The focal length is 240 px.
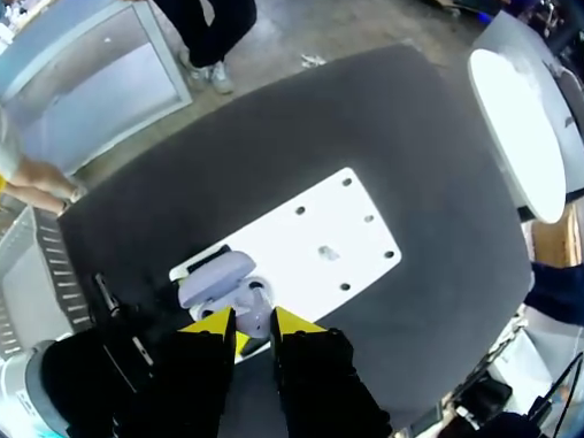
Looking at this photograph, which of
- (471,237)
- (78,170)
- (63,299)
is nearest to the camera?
(63,299)

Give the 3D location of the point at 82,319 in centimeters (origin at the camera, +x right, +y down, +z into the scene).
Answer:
(-30.6, 15.1, 23.7)

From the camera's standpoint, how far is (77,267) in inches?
10.94

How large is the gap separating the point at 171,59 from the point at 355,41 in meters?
1.162

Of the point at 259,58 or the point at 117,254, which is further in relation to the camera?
the point at 259,58

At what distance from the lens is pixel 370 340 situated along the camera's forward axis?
1.033 ft

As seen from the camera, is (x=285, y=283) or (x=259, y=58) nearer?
(x=285, y=283)

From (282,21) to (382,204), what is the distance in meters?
1.560

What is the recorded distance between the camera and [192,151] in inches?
12.97

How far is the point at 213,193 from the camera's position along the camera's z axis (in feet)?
1.059

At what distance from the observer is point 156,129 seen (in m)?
1.062

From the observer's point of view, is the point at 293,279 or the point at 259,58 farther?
the point at 259,58

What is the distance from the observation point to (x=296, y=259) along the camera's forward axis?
31.5 cm

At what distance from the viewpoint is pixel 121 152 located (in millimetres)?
1029

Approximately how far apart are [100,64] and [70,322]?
1047mm

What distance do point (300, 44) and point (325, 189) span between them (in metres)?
1.337

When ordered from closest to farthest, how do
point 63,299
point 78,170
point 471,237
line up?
1. point 63,299
2. point 471,237
3. point 78,170

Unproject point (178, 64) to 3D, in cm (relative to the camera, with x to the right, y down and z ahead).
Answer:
(-52.7, -76.1, 91.8)

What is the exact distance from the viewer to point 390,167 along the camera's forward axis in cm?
35.7

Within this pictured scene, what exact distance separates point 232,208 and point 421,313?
1.087 feet

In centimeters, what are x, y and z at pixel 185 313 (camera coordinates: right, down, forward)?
(-14.3, 13.0, 29.3)

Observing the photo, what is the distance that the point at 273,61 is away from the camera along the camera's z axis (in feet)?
3.825

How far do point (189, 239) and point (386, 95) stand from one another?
0.409 m
